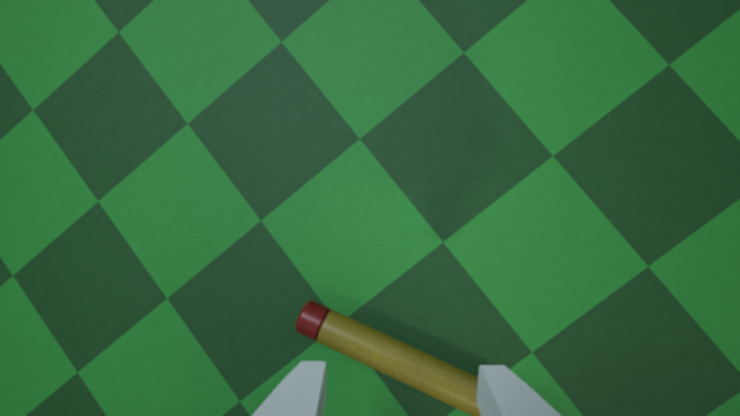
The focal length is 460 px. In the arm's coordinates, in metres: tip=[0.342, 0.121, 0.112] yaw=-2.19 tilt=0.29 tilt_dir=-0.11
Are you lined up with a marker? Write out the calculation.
Marker: at (390, 356)
Spot straight below the gripper: (411, 332)
Error right in the image ≈ -0.007 m
Error up in the image ≈ -0.006 m
Image right, in the arm's axes = (cos(yaw), sin(yaw)) = (cos(-2.19), sin(-2.19)) = (-0.580, -0.814)
Image up, in the arm's axes = (-sin(yaw), cos(yaw)) = (0.814, -0.580)
Move = error right * image right + error up * image up = -0.007 * (-0.580, -0.814) + (-0.006) * (0.814, -0.580) = (-0.001, 0.009) m
New position = tip + move = (0.342, 0.121) + (-0.001, 0.009) = (0.341, 0.130) m
Length of the move = sqrt((-0.001)^2 + 0.009^2) = 0.009 m
Lined up (within 0.02 m)? 0.009 < 0.02, so yes
